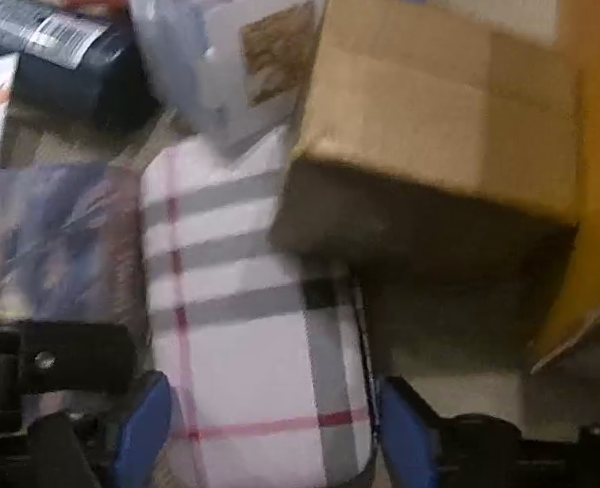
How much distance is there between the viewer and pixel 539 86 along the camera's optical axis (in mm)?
112

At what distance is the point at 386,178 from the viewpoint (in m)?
0.10

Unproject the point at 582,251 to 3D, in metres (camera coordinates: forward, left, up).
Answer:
(0.096, -0.050, -0.001)

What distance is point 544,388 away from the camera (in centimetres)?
14.7

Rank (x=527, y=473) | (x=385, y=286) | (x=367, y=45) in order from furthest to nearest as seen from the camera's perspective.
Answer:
1. (x=385, y=286)
2. (x=367, y=45)
3. (x=527, y=473)

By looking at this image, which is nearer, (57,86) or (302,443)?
(302,443)

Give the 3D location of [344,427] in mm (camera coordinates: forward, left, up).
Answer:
(140, -11, -45)

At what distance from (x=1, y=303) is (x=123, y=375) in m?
0.06

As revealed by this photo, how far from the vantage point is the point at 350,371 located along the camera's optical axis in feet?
0.47

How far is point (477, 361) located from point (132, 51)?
0.459 feet

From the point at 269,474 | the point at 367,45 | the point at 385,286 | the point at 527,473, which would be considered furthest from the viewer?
the point at 385,286

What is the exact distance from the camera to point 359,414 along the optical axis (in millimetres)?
141

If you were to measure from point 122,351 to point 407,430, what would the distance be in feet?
0.24

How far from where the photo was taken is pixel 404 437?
0.11 m

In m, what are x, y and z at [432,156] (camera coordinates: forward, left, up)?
(0.103, -0.024, 0.016)

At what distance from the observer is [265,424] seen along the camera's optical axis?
14.2 cm

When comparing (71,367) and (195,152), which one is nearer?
(71,367)

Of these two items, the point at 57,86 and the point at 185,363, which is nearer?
the point at 185,363

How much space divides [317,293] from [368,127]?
0.06 metres

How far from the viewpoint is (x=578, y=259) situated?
98 mm

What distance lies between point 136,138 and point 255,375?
10.2cm

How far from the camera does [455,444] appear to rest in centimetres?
9.2

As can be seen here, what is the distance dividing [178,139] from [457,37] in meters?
0.11
